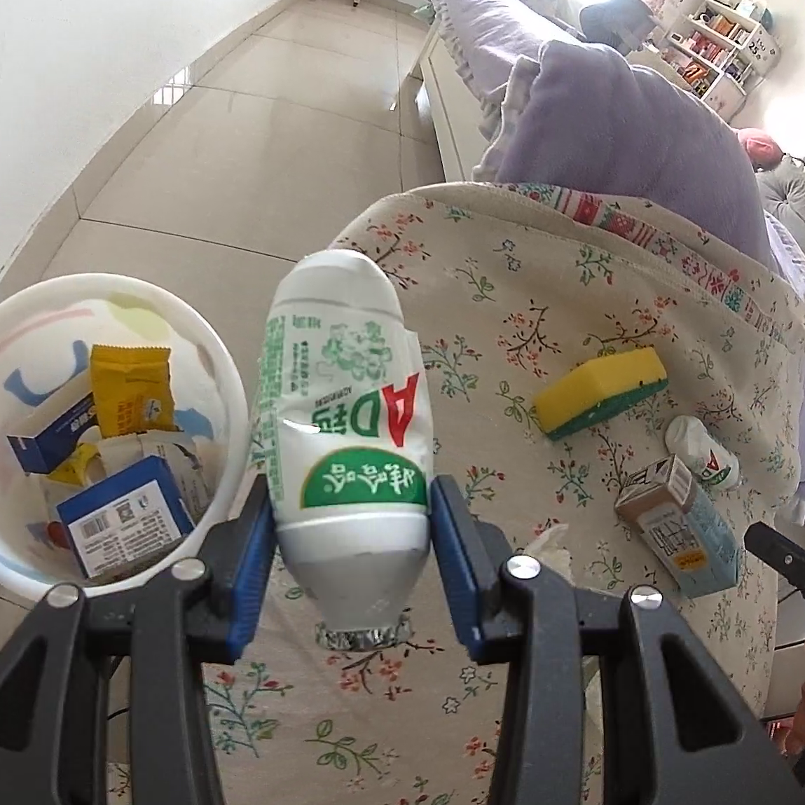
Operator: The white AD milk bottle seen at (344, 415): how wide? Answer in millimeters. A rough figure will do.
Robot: 47 mm
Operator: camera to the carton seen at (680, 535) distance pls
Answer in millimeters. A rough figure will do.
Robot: 210 mm
